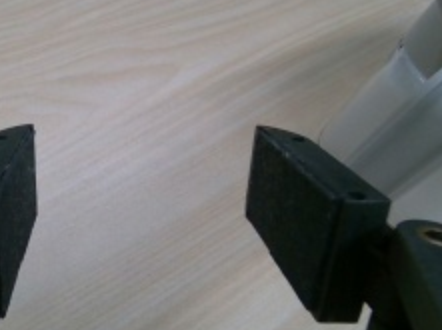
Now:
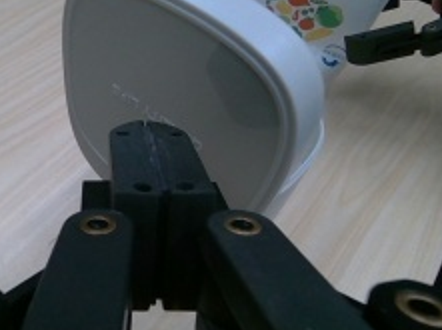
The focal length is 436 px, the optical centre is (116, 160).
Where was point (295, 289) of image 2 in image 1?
on the gripper
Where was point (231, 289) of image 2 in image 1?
on the gripper
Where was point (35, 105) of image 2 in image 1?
[231, 0]
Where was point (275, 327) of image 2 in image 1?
on the gripper
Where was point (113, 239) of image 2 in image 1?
on the gripper
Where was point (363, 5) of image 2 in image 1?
out of view
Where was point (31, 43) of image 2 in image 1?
out of view
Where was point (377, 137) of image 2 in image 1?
out of view
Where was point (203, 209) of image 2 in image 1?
on the gripper
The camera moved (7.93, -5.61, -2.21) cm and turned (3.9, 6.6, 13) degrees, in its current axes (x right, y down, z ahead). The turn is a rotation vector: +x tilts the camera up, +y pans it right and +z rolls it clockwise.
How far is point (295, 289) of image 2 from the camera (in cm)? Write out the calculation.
In image 1: it moves with the camera, so can't triangulate
Depth ≈ 6.1 cm
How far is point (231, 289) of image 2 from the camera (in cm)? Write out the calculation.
In image 1: it moves with the camera, so can't triangulate
Depth ≈ 6.7 cm
